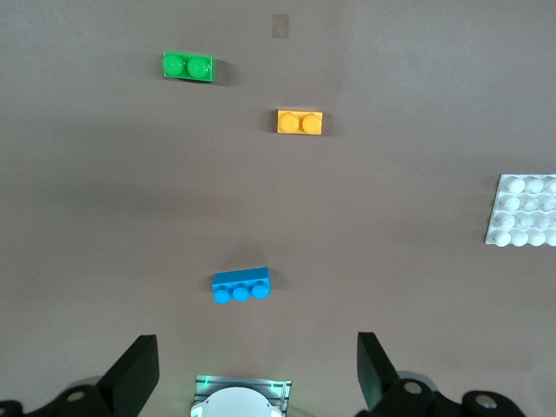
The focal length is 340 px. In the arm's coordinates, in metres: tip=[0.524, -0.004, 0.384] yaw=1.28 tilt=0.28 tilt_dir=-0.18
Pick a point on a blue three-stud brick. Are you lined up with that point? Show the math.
Blue three-stud brick: pixel (241, 286)
Going straight down, the gripper lands at: (265, 161)
Offset right in the picture: about -0.046 m
Offset up in the picture: about -0.202 m
Picture right, in the arm's axes = (cos(yaw), sin(yaw)) = (cos(1.28), sin(1.28)) = (0.287, 0.958)
Picture up, in the arm's axes = (-sin(yaw), cos(yaw)) = (-0.958, 0.287)
Move = offset right * picture right + offset up * picture up = -0.046 * (0.287, 0.958) + (-0.202) * (-0.958, 0.287) = (0.180, -0.102) m
Target = tip + move = (0.524, -0.004) + (0.180, -0.102) = (0.704, -0.106) m
Length of the move = sqrt(0.180^2 + (-0.102)^2) = 0.207 m
Lined up (within 0.02 m)? 0.207 >= 0.02, so no
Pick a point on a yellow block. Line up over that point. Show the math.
Yellow block: pixel (300, 122)
Going straight down, the gripper lands at: (265, 161)
Offset right in the picture: about 0.052 m
Offset up in the picture: about 0.064 m
Picture right, in the arm's axes = (cos(yaw), sin(yaw)) = (cos(1.28), sin(1.28)) = (0.287, 0.958)
Picture up, in the arm's axes = (-sin(yaw), cos(yaw)) = (-0.958, 0.287)
Move = offset right * picture right + offset up * picture up = 0.052 * (0.287, 0.958) + 0.064 * (-0.958, 0.287) = (-0.046, 0.068) m
Target = tip + move = (0.524, -0.004) + (-0.046, 0.068) = (0.478, 0.064) m
Length of the move = sqrt((-0.046)^2 + 0.068^2) = 0.082 m
Already lined up (within 0.02 m)? 0.082 >= 0.02, so no
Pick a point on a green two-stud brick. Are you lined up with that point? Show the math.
Green two-stud brick: pixel (187, 65)
Going straight down, the gripper lands at: (265, 161)
Offset right in the picture: about -0.096 m
Offset up in the picture: about 0.139 m
Picture right, in the arm's axes = (cos(yaw), sin(yaw)) = (cos(1.28), sin(1.28)) = (0.287, 0.958)
Picture up, in the arm's axes = (-sin(yaw), cos(yaw)) = (-0.958, 0.287)
Move = offset right * picture right + offset up * picture up = -0.096 * (0.287, 0.958) + 0.139 * (-0.958, 0.287) = (-0.161, -0.052) m
Target = tip + move = (0.524, -0.004) + (-0.161, -0.052) = (0.363, -0.056) m
Length of the move = sqrt((-0.161)^2 + (-0.052)^2) = 0.169 m
Lined up (within 0.02 m)? 0.169 >= 0.02, so no
